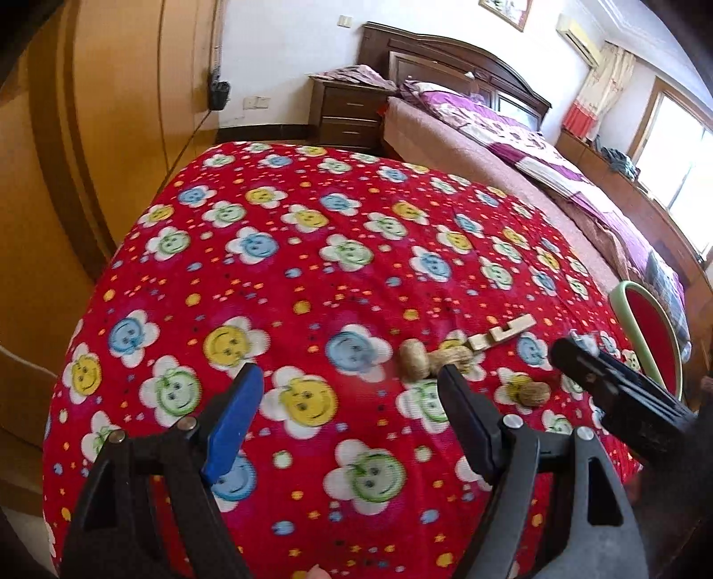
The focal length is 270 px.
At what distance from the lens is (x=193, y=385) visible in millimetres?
124

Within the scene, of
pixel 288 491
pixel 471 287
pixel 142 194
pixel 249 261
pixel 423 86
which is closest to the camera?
pixel 288 491

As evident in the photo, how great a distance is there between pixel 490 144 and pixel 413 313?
123.7 cm

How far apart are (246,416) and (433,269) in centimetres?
18.3

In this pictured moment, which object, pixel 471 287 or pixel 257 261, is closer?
pixel 257 261

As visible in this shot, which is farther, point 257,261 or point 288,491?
point 257,261

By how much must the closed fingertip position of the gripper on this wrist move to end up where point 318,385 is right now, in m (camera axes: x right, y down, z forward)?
(-0.018, 0.014, 0.010)

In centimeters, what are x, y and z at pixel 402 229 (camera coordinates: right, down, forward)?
(4.5, -6.0, 24.6)

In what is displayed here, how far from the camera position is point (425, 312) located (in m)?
0.188

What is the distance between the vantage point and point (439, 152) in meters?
1.065

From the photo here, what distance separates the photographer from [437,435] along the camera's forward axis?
0.434 feet

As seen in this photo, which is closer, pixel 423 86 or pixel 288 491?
pixel 288 491

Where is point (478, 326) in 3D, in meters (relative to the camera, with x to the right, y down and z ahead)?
(0.093, 0.024, 0.189)

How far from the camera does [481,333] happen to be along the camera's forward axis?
184 mm

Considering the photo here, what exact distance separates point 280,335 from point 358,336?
0.153 feet

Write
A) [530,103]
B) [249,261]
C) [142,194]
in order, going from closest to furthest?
[249,261] → [142,194] → [530,103]

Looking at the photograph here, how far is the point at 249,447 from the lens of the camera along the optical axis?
0.112m

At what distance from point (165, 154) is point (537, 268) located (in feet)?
2.913

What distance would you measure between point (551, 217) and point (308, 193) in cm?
82.5

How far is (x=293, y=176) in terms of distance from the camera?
0.279m

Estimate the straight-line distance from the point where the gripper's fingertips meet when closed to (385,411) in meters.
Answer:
0.034

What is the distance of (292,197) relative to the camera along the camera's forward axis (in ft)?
0.823

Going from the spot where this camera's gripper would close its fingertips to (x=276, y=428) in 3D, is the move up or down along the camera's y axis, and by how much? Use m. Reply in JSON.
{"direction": "down", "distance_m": 0.032}

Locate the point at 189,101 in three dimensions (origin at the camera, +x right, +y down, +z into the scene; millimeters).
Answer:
(-613, -723, 693)

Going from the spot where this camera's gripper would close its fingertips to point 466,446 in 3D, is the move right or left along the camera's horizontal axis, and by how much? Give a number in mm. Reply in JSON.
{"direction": "right", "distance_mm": 39}

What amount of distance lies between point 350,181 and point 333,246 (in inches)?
4.64

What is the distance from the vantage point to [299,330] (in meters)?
0.161
